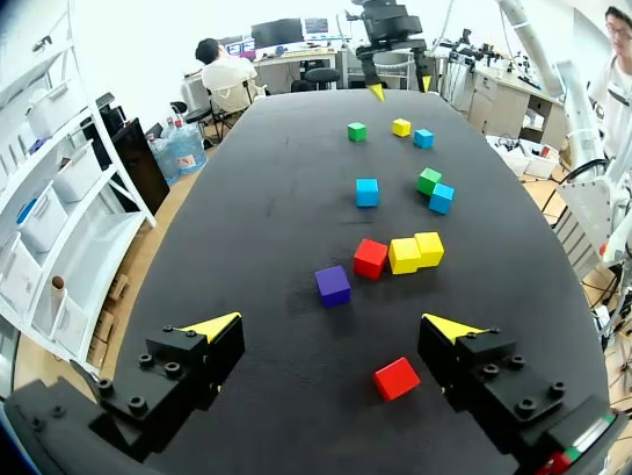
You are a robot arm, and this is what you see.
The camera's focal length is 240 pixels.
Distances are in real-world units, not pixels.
The distance of the point at 473,280 from the point at 158,189 is about 207 cm.
The distance of the point at 248,414 from the point at 132,213 is about 184 cm.
The distance of the point at 481,173 from the point at 398,387 is about 43 cm.
The z-distance from the camera to the point at 248,414 is 19 cm.
